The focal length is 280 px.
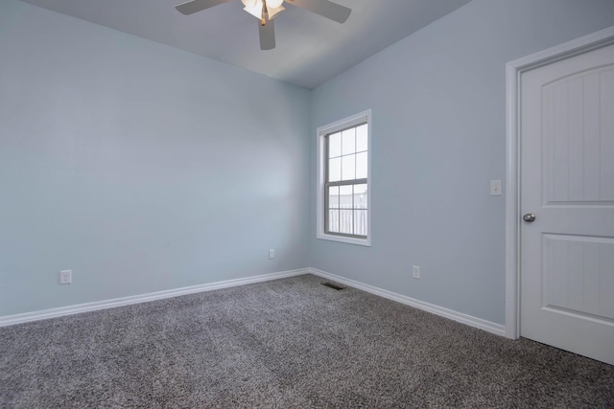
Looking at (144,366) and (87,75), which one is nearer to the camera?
(144,366)

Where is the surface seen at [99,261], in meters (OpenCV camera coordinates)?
(-1.97, 0.55, 2.65)

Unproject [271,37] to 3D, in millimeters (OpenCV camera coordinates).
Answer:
(-276, -1313, 2205)

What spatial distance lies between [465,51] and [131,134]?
3165 millimetres

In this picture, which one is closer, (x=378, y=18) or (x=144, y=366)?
(x=144, y=366)

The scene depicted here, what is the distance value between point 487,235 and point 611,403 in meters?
1.10

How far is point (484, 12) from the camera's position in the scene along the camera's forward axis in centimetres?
219

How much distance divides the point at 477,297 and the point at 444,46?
2.14 meters

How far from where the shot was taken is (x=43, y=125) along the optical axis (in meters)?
2.44

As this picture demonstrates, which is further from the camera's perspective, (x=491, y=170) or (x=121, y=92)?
(x=121, y=92)

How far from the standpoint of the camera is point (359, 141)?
11.5 feet

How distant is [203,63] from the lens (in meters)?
3.22

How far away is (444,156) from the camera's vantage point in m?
2.46

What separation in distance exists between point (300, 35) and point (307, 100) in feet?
4.35

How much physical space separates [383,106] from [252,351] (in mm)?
2613

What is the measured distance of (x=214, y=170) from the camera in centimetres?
330

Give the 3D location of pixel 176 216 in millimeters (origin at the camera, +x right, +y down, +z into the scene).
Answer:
(-1426, 136, 3053)

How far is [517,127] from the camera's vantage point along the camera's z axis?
203 centimetres

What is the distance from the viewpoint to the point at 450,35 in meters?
2.41

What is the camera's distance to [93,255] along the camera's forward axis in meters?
2.63

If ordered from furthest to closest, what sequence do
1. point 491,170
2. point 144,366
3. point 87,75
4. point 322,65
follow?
point 322,65 → point 87,75 → point 491,170 → point 144,366

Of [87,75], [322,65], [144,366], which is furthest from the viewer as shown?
[322,65]

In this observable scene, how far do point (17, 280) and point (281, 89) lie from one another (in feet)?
11.1
